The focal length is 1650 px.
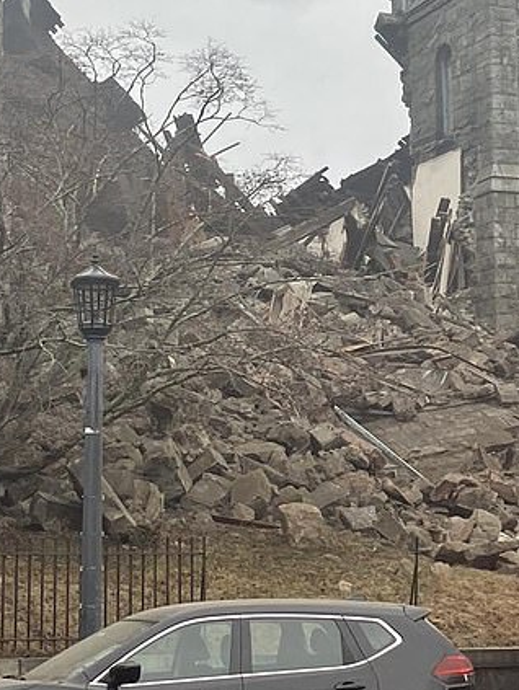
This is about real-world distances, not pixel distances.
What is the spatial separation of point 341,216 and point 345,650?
119 feet

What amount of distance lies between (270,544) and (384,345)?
1516 centimetres

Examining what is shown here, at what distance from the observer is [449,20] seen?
1929 inches

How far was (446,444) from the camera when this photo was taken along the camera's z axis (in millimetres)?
31495

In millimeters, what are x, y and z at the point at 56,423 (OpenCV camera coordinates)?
(-2930, 1128, 23827)

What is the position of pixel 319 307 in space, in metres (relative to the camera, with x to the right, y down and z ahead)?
(1.41, -0.89, 39.12)

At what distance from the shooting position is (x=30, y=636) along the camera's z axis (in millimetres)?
16142

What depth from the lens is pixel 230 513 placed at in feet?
79.8

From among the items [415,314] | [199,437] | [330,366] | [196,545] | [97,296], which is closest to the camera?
[97,296]

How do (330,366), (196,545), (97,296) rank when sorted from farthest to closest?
(330,366)
(196,545)
(97,296)

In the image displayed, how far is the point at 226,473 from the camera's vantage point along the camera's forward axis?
25840 mm

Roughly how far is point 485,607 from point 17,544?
5.72 m

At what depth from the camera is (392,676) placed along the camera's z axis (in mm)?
12009

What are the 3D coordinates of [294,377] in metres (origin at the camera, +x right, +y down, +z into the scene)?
(0.60, 0.56, 28.36)

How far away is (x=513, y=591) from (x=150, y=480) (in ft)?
19.7

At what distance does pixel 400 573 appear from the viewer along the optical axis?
21.8 m

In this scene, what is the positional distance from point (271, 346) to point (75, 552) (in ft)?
16.4

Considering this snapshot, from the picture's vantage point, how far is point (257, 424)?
94.6 feet

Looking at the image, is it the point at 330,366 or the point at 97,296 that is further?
the point at 330,366

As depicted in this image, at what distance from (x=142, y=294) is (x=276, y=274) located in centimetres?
1194

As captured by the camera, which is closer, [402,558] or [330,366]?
[402,558]

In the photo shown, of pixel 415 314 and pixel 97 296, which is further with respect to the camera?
pixel 415 314

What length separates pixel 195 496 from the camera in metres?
24.6
